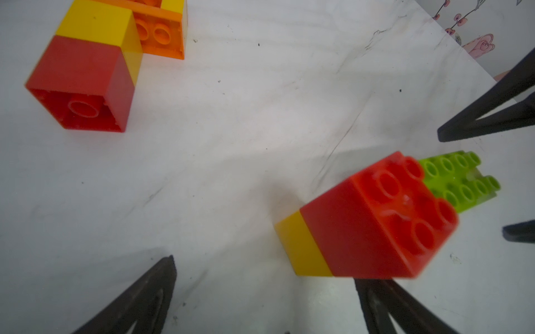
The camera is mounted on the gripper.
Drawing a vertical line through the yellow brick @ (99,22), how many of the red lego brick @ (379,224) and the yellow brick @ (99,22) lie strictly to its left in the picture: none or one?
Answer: None
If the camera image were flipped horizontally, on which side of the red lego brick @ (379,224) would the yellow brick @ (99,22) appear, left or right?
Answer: Right
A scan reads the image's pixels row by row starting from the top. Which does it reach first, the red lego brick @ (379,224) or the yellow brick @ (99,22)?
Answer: The yellow brick
